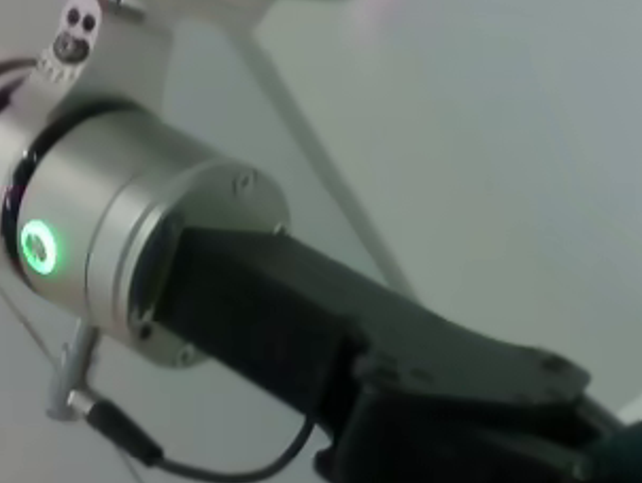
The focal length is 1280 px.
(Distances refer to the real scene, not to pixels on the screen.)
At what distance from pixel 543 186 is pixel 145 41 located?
545 mm

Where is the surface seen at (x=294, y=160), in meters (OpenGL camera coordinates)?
(-0.029, 0.088, -1.414)

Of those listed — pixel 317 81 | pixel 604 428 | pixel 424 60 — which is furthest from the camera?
pixel 317 81

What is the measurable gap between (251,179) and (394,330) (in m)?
0.078

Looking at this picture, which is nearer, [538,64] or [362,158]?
[538,64]

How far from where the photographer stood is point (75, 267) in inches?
14.22

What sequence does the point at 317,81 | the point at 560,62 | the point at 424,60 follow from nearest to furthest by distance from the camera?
the point at 560,62 < the point at 424,60 < the point at 317,81

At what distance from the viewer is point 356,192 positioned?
1.335 m

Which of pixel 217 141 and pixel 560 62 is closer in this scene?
pixel 560 62

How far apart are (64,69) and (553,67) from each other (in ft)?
1.485

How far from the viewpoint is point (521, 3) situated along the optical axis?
772mm

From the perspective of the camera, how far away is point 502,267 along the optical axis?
107.3cm

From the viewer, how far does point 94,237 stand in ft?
1.168

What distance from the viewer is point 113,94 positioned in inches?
15.60

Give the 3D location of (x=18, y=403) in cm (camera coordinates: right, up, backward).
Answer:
(-33.2, -17.9, -144.4)

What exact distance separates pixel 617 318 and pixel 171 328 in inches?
24.65

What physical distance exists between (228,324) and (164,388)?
3.720 ft

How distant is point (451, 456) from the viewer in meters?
0.286

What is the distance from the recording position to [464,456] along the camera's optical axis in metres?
0.286

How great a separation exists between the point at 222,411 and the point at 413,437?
1186 millimetres

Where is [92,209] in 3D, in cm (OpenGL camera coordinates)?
(-6.2, 0.9, -35.9)

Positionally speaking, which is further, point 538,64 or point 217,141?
point 217,141

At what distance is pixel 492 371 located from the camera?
310 mm
